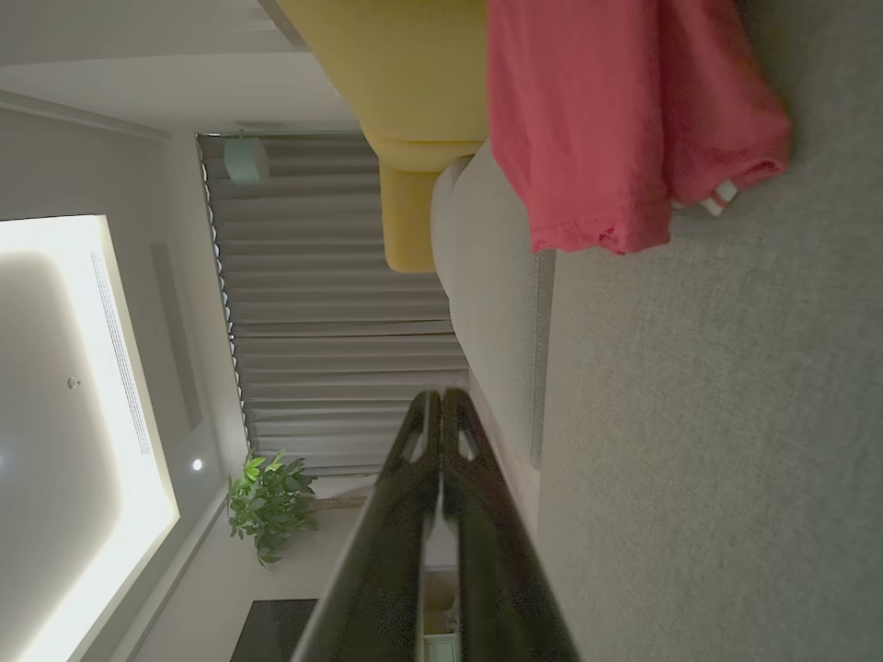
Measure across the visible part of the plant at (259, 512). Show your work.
Real size ~ 76.6 cm
Opposite edges: (231, 535), (307, 475)
Size in the image = sqrt((307 - 231)**2 + (535 - 475)**2) = 97 px
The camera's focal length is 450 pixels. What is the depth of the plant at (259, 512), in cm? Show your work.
Depth = focal length * real size / size in the image = 450 * 76.6 / 97 = 355.4 cm
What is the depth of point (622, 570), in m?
0.237
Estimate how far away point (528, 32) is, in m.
0.197
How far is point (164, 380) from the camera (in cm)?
331.1
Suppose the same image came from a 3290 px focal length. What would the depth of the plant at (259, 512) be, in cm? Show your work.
Depth = focal length * real size / size in the image = 3290 * 76.6 / 97 = 2598.1 cm
